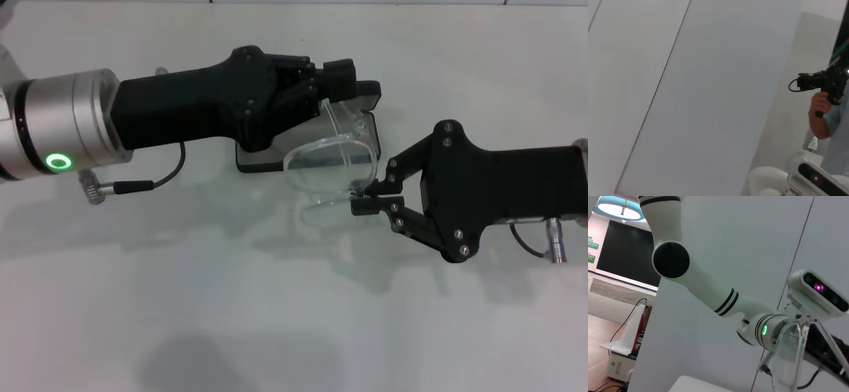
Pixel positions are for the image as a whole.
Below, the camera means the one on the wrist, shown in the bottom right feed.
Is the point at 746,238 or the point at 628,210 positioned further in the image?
the point at 628,210

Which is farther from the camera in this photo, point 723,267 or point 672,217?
point 723,267

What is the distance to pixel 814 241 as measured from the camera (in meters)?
0.749

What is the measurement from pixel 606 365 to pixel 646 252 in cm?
253.3

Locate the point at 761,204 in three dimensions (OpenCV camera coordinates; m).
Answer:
(0.124, -0.275, 0.757)

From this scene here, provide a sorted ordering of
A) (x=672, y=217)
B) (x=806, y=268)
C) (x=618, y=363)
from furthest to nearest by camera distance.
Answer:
(x=618, y=363), (x=806, y=268), (x=672, y=217)

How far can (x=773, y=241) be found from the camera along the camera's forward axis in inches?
29.82

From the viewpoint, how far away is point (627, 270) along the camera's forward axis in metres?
4.392

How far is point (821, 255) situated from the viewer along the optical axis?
748mm

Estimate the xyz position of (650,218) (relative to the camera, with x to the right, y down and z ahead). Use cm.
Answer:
(-11.5, -12.4, 40.6)

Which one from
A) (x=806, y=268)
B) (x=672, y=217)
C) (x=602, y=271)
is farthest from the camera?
(x=602, y=271)

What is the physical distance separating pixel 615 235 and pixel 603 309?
139.3 cm

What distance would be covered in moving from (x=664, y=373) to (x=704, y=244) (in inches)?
17.03

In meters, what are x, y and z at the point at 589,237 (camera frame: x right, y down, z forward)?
(-2.285, -0.995, 4.336)

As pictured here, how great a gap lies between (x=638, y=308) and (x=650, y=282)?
101.76 inches

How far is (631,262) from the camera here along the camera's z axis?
436.7 centimetres

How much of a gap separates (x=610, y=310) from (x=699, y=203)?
11.561ft

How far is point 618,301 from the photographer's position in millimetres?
4385

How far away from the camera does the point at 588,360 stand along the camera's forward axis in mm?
2149

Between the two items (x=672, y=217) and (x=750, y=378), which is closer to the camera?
(x=672, y=217)

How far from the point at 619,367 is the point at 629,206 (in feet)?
7.493

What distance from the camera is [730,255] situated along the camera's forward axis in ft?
2.522

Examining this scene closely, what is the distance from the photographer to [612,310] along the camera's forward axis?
12.699 feet
